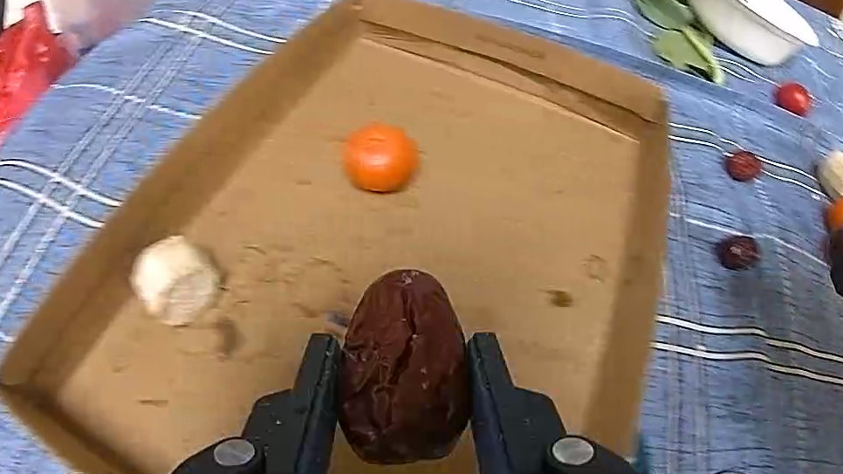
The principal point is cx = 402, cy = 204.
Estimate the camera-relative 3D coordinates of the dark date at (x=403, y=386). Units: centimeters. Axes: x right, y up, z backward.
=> 0.0, -3.5, -10.0
